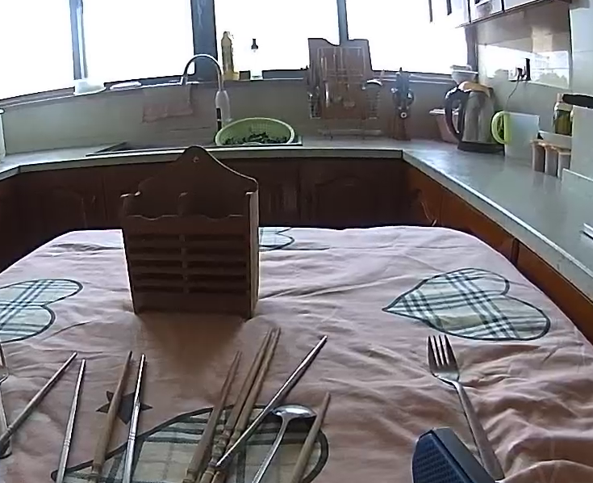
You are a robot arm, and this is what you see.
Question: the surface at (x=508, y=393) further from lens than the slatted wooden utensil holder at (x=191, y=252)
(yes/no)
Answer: No.

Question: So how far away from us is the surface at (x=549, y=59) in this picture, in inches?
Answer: 55.5 in.

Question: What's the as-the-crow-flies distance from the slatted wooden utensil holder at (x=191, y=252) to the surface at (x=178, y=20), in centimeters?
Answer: 190.9 cm.

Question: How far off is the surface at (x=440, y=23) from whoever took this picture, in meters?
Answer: 1.816 m.

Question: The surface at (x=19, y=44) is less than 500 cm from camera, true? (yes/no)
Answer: Yes.

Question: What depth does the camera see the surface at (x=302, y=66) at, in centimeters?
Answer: 210.8 cm.

